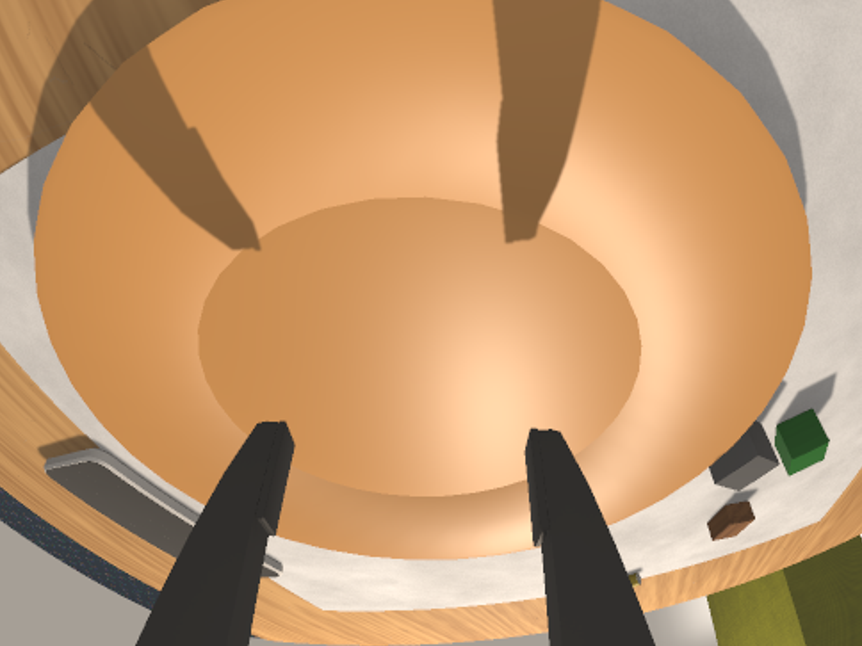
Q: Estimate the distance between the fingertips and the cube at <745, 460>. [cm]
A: My estimate: 14.3 cm.
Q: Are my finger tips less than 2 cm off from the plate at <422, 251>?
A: No.
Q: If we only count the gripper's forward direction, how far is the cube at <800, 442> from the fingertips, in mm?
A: 25 mm.
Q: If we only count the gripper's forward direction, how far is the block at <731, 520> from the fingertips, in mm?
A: Around 27 mm forward.
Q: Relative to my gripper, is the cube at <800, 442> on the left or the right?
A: Right, that's it.
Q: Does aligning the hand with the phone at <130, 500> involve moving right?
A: No.
